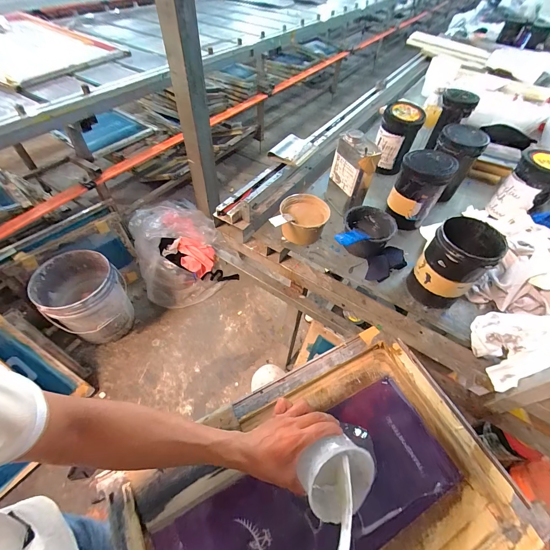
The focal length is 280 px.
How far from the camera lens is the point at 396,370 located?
0.62m

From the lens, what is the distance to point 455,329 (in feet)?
1.87

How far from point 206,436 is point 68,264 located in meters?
1.12

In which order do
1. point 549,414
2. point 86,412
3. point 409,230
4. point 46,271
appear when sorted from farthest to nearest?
point 46,271
point 409,230
point 549,414
point 86,412

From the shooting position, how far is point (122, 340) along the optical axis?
1.36 m

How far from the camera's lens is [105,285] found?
110.3 centimetres

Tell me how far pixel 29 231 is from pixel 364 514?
1.56 m

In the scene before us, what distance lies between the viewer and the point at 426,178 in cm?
61.5

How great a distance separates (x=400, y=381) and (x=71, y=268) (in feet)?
4.25

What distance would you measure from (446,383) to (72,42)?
5.111 ft

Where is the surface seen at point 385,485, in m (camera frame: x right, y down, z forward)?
(0.203, 0.386, 0.519)

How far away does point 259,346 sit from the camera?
4.736 ft

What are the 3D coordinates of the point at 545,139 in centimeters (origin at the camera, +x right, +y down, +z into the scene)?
(94.5, -47.3, 98.7)

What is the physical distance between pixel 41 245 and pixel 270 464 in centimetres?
127.1

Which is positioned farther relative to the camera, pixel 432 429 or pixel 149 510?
pixel 432 429

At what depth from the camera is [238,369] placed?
134.4 cm

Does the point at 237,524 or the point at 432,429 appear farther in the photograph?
the point at 432,429

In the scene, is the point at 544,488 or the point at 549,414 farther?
the point at 544,488

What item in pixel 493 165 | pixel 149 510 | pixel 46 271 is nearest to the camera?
pixel 149 510

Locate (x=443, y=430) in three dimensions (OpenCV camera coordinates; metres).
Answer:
(0.329, 0.305, 0.552)

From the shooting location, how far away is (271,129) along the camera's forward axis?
2597 mm

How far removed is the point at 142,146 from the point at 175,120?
28.6 centimetres

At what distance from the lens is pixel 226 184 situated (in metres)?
2.24
